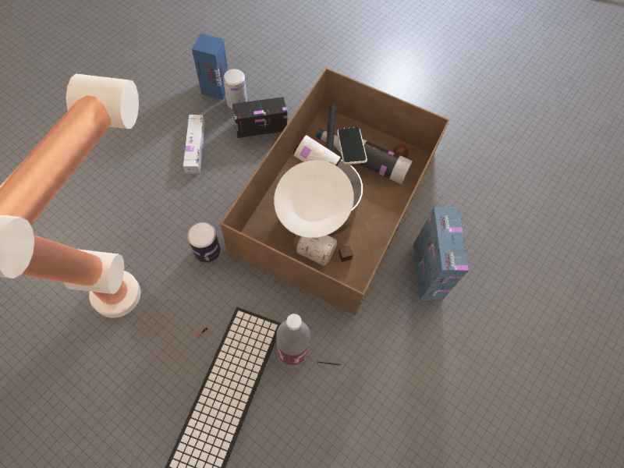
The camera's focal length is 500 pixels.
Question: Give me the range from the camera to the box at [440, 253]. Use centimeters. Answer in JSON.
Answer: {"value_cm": 119}

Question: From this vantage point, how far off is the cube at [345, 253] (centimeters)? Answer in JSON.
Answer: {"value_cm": 138}

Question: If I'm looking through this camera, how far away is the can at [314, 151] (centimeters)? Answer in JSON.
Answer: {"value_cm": 135}

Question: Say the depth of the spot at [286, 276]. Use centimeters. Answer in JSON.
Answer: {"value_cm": 134}

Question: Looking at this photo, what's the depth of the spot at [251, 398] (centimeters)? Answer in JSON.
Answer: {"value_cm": 122}

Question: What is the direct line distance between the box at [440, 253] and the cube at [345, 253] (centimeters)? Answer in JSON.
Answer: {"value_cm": 29}

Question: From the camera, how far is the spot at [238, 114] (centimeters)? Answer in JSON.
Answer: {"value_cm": 150}

